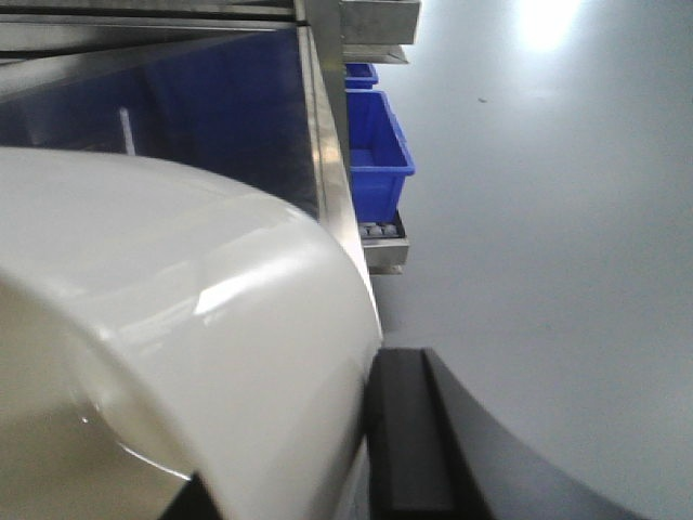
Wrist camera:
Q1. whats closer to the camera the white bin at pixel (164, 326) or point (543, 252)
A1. the white bin at pixel (164, 326)

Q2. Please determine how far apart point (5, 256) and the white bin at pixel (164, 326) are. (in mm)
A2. approximately 22 mm

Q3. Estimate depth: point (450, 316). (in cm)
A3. approximately 129.8 cm

